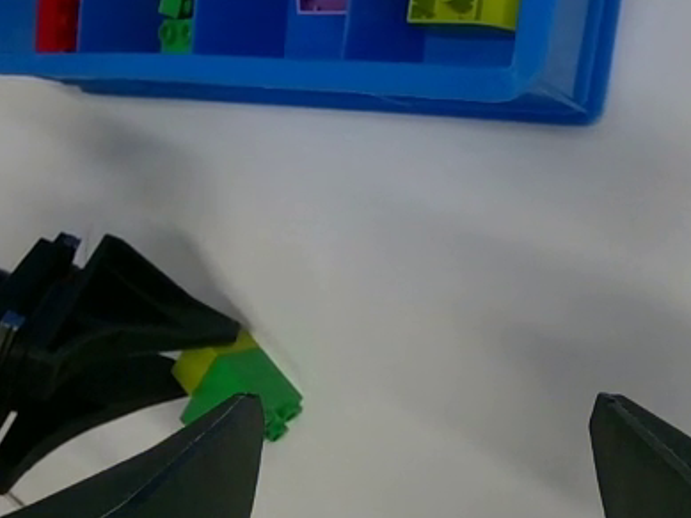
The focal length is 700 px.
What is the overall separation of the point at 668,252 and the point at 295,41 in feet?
0.682

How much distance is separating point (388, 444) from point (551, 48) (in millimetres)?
205

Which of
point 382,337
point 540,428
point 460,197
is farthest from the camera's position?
point 382,337

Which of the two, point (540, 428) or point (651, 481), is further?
point (540, 428)

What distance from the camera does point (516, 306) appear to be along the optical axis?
29.5 cm

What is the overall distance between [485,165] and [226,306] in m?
0.171

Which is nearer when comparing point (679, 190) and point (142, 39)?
point (679, 190)

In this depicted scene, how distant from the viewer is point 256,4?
0.344 meters

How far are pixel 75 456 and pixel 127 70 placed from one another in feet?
0.944

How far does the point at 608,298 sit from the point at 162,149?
27.3 centimetres

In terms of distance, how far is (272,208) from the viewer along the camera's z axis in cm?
37.7

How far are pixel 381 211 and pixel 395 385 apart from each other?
83 millimetres

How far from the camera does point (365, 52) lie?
0.280m

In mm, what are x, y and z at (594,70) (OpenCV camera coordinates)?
(96, -73, 266)

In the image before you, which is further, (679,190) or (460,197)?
(460,197)

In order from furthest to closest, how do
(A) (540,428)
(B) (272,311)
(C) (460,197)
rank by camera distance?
(B) (272,311), (C) (460,197), (A) (540,428)

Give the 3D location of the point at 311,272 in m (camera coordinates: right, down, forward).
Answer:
(-0.016, 0.007, 0.362)

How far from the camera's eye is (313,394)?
0.362 metres

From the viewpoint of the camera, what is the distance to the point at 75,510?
0.088 m

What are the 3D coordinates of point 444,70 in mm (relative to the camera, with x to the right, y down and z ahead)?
(32, -60, 224)

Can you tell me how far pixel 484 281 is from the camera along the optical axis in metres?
0.304

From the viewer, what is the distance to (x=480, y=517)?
30.6cm

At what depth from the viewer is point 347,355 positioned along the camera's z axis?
0.349 meters
